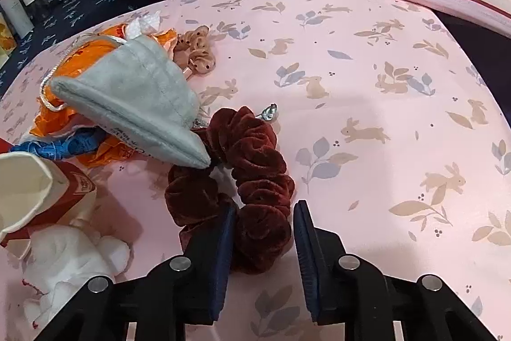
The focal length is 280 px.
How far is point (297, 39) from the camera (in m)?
0.222
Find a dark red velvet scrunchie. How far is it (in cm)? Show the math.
Location: (237, 140)
Edges: (172, 216), (286, 174)
Apparent size = √((286 − 172)² + (216 − 174)²) = 121 px
Actual size ≈ 5.8 cm
Depth = focal length × actual size ÷ apparent size = 280 × 5.8 ÷ 121 = 13.4 cm
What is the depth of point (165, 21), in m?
0.282
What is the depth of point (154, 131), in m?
0.106
